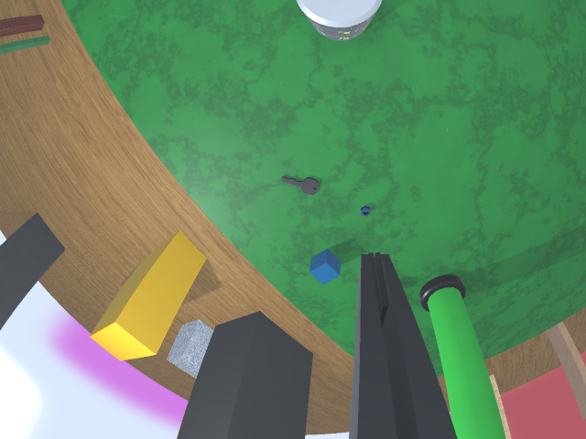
Length of the straight line joining the cube at (325, 266) and the can at (340, 16)? Reply in plain English.
I'd say 326 mm.
For this image, is the camera closer to the can at (340, 16) or not, when compared with the key at (305, 184)? (Y/N)
Y.
What's the camera depth reading for the nut at (365, 213)? Reply in plain English.
The nut at (365, 213) sits about 371 mm away.
The cube at (325, 266) is how far from the camera? Reply in plain English.
It's about 396 mm away.
How far would I have to move to get from point (135, 103) to the key at (305, 184) in a straight line? Reply in plain English.
Looks like 289 mm.
Which sits closer to the camera, point (135, 103) or point (45, 196), in this frame? Reply in plain English.
Looks like point (135, 103).
Say the depth of point (250, 166). Reply in plain English.
The camera is 366 mm from point (250, 166).
